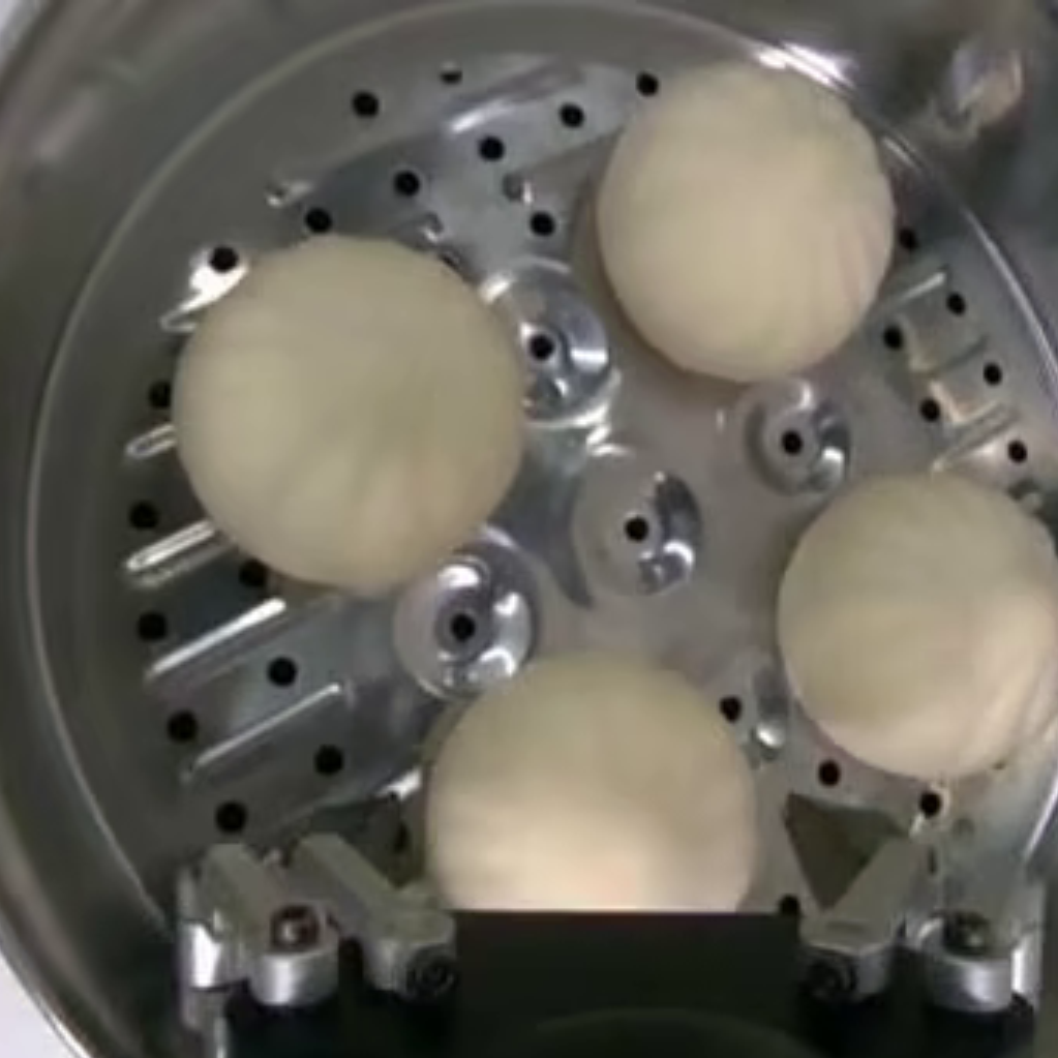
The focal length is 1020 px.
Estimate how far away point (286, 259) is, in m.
0.207
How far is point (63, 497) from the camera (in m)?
0.217
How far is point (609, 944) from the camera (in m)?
0.157
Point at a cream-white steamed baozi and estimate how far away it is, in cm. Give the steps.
Pixel: (345, 395)
Edge pixels: (226, 533), (470, 290)
Apparent span = sqrt((470 - 226)^2 + (533 - 290)^2) = 344 px
Physical span ≈ 7.0 cm
Depth = focal length * physical span / apparent span = 1020 * 7.0 / 344 = 20.8 cm
